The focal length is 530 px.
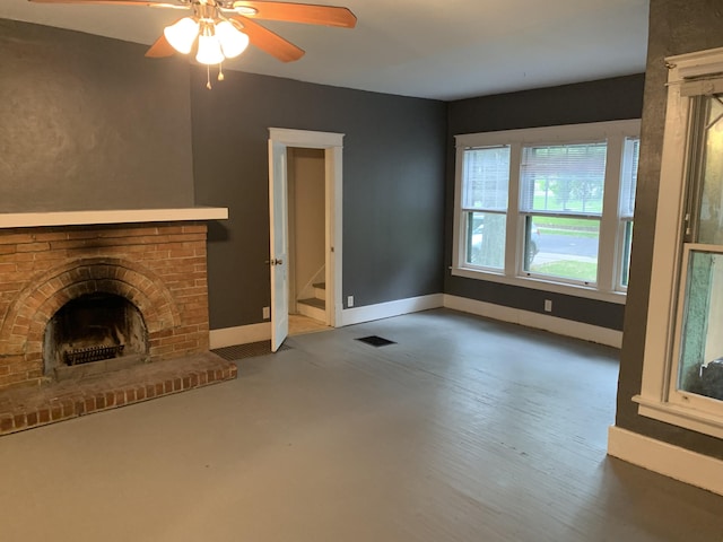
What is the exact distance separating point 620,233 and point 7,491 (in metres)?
5.14

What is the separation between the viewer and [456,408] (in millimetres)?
3713

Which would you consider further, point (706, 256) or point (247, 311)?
point (247, 311)

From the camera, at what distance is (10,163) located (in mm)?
3635

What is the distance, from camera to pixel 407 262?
6488mm

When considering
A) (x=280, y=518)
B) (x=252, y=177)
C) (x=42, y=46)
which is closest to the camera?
(x=280, y=518)

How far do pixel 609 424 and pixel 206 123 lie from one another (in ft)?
13.1

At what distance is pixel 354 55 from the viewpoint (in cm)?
420

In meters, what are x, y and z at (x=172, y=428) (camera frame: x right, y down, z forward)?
(-1.21, 1.01, 3.38)

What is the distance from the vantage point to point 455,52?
409cm

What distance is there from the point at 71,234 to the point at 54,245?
0.14m

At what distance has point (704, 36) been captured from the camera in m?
2.56

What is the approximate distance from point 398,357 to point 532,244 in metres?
2.21

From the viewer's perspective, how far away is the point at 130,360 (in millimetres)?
4250

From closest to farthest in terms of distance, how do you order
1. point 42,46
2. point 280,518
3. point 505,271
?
point 280,518, point 42,46, point 505,271

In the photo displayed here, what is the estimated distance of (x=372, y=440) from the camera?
3234 mm

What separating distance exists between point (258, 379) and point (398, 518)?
6.67 ft

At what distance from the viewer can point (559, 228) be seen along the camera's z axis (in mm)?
5648

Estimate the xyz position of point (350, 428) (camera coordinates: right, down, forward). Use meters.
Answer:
(-0.07, 1.01, 3.40)

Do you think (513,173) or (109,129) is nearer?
(109,129)

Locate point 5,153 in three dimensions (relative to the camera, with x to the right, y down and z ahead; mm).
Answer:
(-2440, -808, 3615)

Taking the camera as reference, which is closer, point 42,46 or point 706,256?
point 706,256

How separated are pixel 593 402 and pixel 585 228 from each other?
7.12 ft
